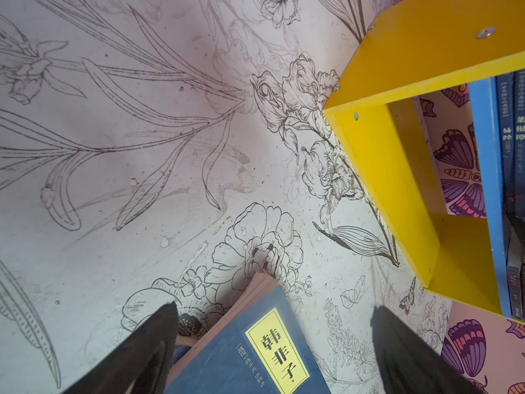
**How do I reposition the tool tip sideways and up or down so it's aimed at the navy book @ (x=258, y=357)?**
1.1 cm left and 11.2 cm down in the gripper frame.

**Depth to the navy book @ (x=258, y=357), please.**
The camera is 18.6 cm from the navy book @ (x=258, y=357).

